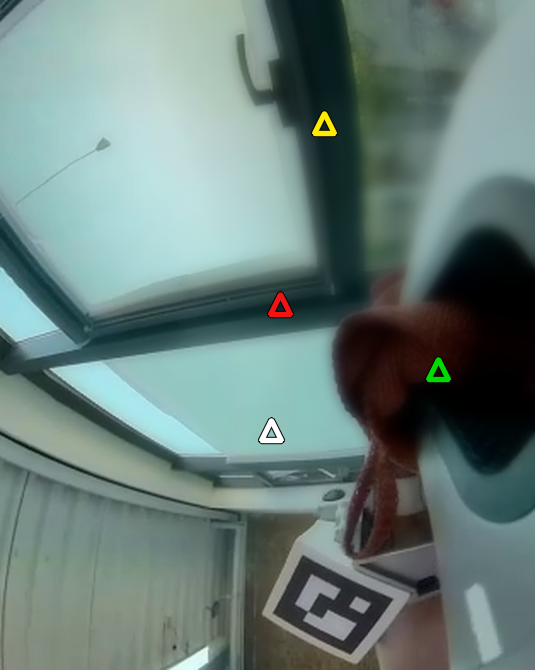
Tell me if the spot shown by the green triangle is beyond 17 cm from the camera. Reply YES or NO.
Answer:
NO.
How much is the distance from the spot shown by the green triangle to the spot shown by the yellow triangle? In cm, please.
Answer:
Approx. 45.8 cm.
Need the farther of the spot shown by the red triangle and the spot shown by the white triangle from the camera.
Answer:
The spot shown by the white triangle.
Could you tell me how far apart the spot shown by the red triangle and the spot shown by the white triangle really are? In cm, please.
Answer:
Approx. 104.8 cm.
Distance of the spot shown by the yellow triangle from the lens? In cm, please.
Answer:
Approx. 35.2 cm.
